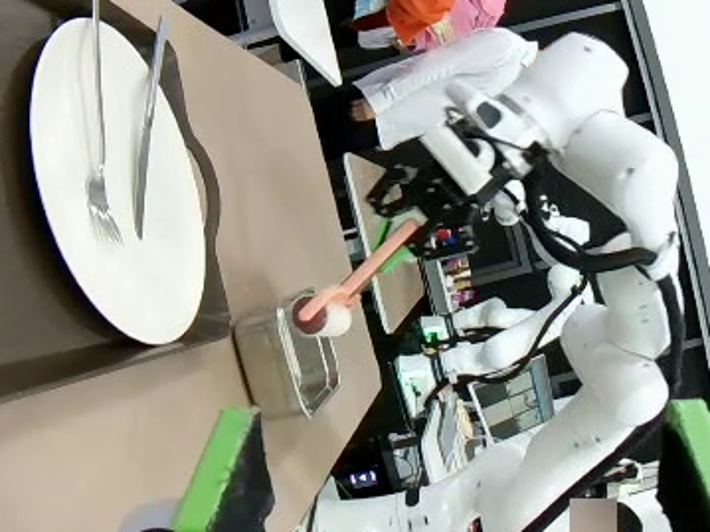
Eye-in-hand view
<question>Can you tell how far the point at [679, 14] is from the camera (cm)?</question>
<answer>416.1cm.</answer>
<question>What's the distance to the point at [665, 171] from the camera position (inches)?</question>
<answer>28.4in.</answer>
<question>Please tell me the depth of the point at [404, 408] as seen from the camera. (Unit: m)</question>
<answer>2.256m.</answer>
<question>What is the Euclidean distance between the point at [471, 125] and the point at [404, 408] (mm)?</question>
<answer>1654mm.</answer>
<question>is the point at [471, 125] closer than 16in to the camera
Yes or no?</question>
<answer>No.</answer>
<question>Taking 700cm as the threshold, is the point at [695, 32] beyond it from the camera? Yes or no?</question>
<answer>No.</answer>
